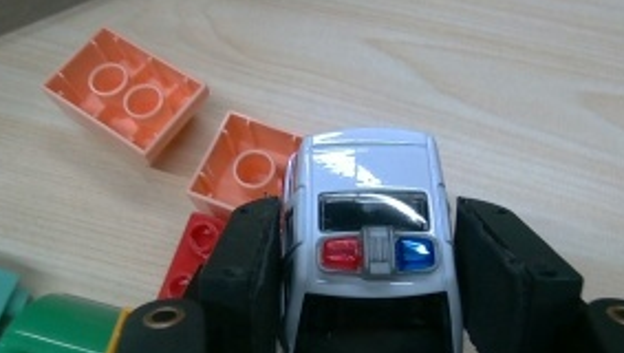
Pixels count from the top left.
the toy car at [369, 270] depth from viewpoint:
3.0 inches
pixel [91, 62] distance from lens:
6.8 inches
the toy car at [369, 270] distance from pixel [578, 186]:
5.1 inches
depth to pixel [237, 287]:
2.7 inches
pixel [237, 9] distance from viewpoint:
8.2 inches
pixel [554, 87] depth (from camera):
7.4 inches
